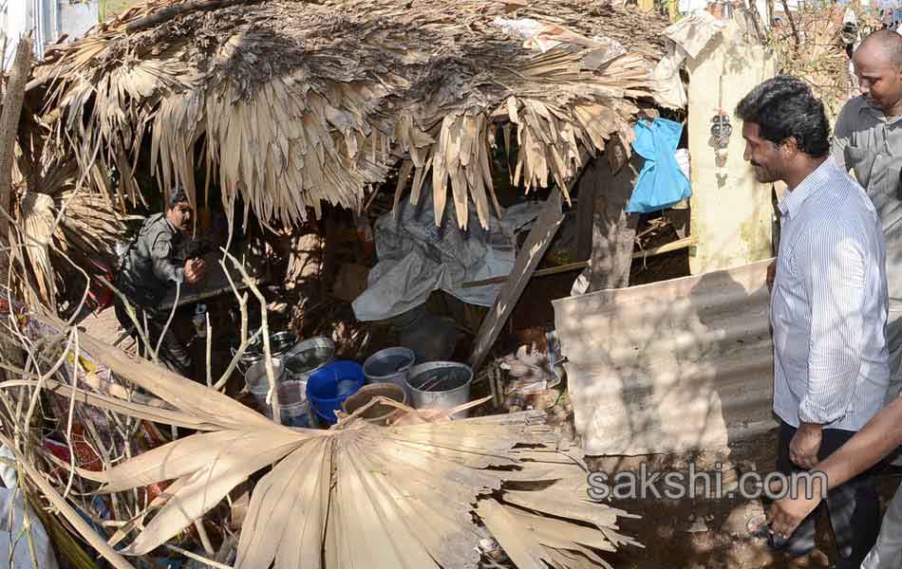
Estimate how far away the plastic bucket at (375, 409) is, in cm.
387.3
